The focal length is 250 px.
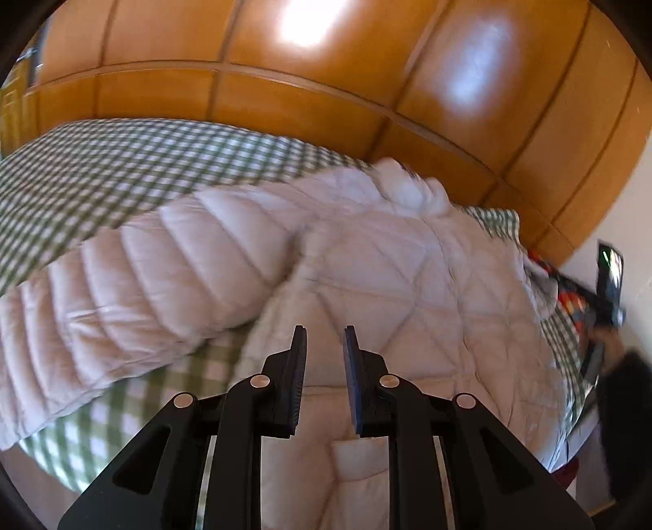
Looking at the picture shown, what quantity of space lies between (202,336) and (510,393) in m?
0.319

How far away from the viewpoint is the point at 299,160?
43.3 centimetres

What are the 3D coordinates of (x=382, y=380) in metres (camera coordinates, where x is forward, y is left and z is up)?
(0.075, -0.019, -0.035)

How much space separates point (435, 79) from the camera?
418 mm

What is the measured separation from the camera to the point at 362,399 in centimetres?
7.1

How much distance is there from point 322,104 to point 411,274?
0.458 m

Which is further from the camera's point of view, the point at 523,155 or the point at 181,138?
the point at 523,155

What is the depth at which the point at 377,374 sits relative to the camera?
82mm

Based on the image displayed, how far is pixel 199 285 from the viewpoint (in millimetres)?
178

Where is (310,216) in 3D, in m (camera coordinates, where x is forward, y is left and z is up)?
(0.282, 0.017, 0.064)

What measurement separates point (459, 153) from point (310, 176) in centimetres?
48.7

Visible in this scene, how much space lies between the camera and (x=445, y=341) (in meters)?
0.227

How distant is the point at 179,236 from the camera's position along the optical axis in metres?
0.190

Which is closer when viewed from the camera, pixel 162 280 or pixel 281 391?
pixel 281 391

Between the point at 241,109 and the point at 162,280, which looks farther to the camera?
the point at 241,109

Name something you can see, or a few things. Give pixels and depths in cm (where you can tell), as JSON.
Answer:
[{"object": "green-checked bed", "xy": [122, 162], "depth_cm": 26.8}, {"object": "pale quilted jacket", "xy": [407, 285]}]

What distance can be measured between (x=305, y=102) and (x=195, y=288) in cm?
50.8

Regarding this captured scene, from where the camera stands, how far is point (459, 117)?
485mm
